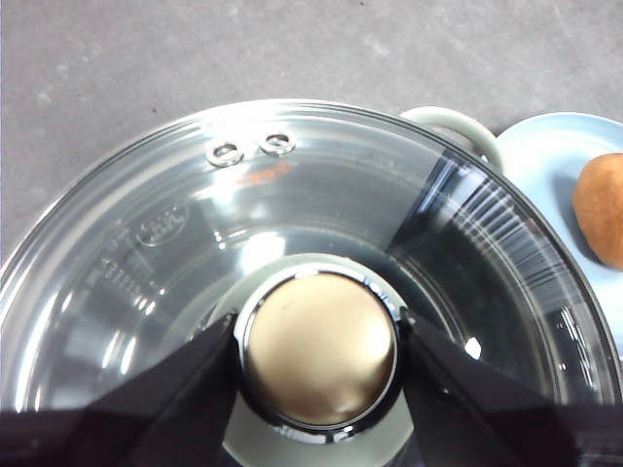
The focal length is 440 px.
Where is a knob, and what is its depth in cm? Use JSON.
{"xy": [319, 348], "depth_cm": 11.3}
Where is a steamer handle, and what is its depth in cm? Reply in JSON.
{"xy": [457, 126], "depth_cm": 22.9}
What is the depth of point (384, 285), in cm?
13.6
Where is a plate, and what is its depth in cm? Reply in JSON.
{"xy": [545, 165], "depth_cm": 36.4}
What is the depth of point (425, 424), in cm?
11.0
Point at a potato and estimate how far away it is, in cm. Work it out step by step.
Position in the image: (601, 208)
Edges: (597, 157), (597, 257)
Apparent span = 257 - 157 = 100 px
True span ~ 7.5 cm
Distance from the camera = focal length * true span / apparent span = 440 * 7.5 / 100 = 33.0 cm
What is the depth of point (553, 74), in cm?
41.0
